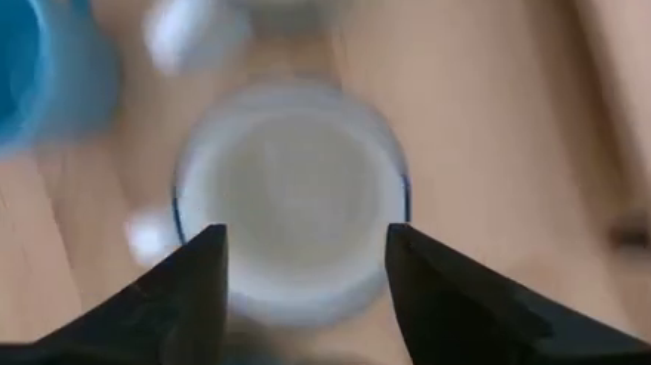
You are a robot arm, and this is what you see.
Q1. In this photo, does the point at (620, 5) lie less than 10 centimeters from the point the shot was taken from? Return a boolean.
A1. false

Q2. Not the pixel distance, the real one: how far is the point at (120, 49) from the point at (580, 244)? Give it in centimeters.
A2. 29.0 centimeters

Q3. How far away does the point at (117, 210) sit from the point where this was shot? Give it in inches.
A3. 10.9 inches

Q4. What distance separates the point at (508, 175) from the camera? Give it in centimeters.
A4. 28.5 centimeters

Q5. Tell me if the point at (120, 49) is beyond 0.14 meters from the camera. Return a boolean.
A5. true

